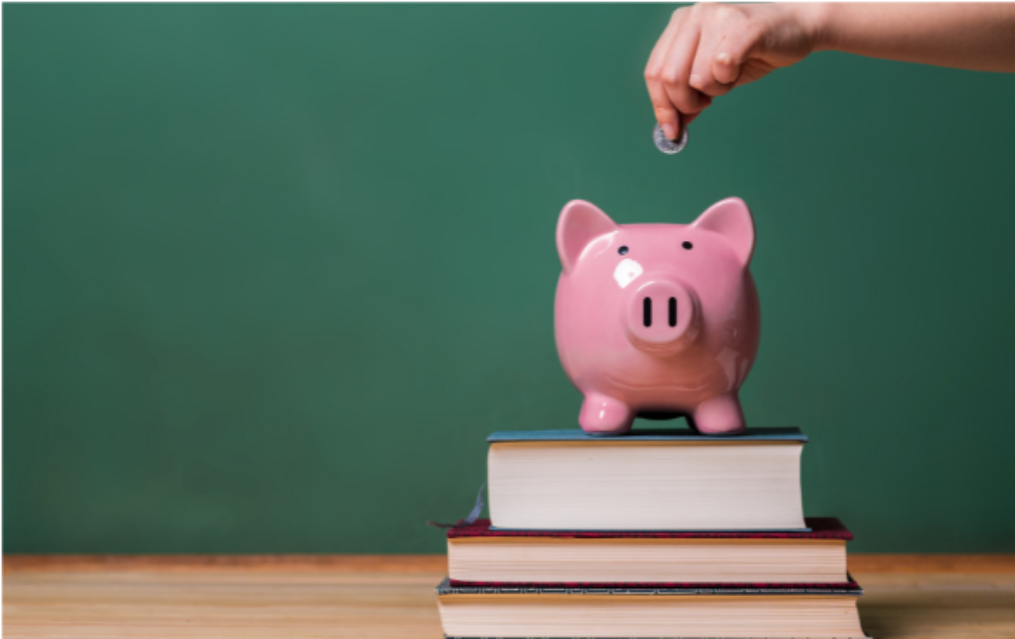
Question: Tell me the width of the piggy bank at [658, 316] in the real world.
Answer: 127 mm

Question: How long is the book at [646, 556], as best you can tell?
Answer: 241 mm

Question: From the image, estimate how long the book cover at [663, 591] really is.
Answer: 257 mm

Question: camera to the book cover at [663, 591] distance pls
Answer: 798 mm

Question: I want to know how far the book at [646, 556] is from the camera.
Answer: 803 mm

